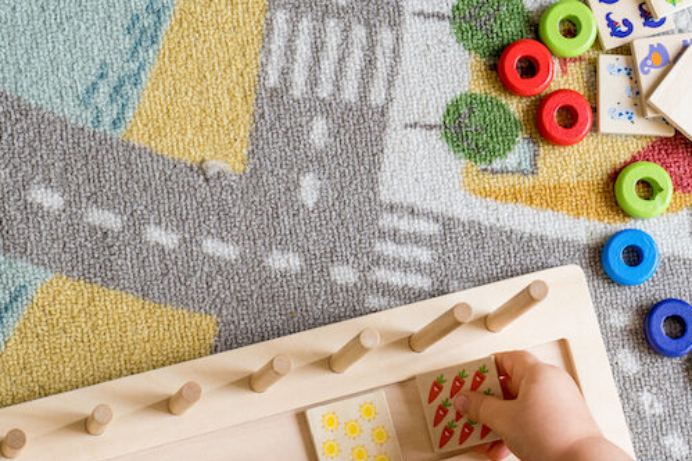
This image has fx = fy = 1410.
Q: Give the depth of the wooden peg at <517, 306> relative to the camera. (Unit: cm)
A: 61.2cm.
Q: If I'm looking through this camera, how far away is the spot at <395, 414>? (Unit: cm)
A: 64.4cm.
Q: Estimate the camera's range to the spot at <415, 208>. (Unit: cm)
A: 67.6cm.
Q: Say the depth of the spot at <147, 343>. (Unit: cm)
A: 64.9cm.
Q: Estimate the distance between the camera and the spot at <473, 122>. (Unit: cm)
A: 68.4cm.
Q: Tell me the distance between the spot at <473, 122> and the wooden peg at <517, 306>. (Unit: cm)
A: 12.0cm.
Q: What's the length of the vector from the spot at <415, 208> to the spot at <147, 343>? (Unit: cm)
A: 14.2cm.
